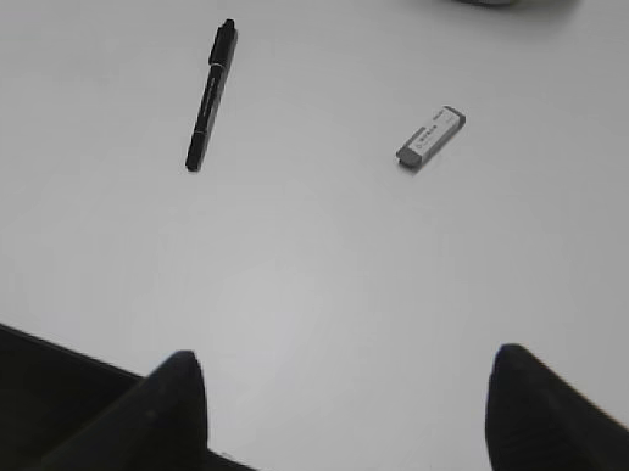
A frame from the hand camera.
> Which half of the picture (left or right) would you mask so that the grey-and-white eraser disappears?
right
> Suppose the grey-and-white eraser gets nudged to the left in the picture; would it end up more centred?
yes
